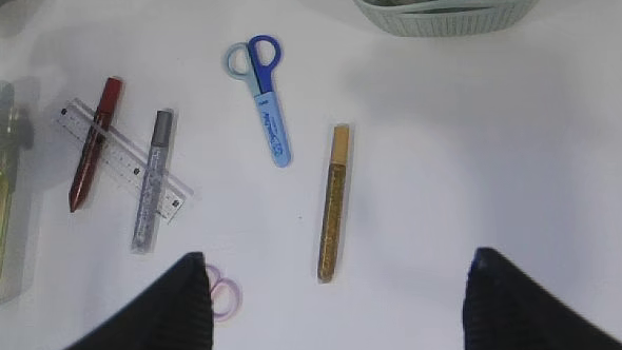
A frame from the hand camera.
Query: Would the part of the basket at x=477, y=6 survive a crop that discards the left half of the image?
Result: Yes.
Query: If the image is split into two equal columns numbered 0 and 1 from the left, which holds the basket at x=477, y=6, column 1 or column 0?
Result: Column 1.
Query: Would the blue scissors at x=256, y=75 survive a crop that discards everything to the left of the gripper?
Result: No.
